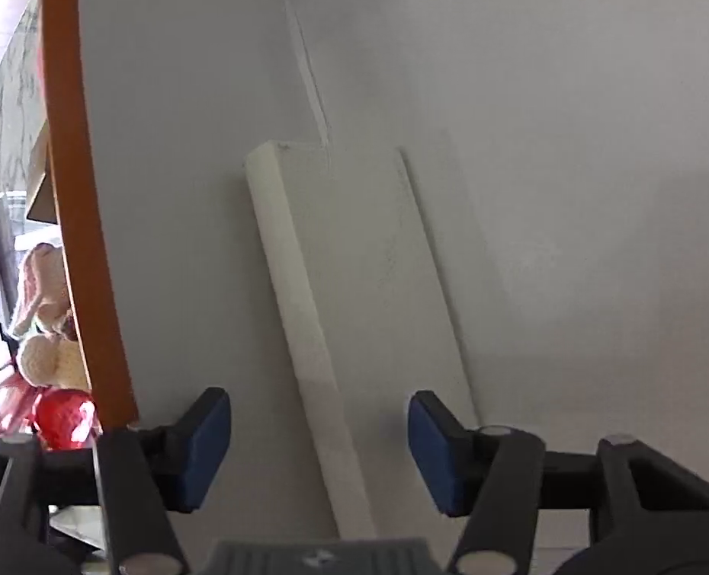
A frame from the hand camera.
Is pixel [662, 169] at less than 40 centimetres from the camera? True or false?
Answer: true
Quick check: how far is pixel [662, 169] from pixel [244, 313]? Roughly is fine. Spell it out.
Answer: fourteen centimetres
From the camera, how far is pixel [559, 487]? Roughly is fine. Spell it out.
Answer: nine centimetres
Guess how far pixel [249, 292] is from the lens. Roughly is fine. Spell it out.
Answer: nineteen centimetres
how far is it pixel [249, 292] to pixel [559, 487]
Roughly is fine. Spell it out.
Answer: twelve centimetres
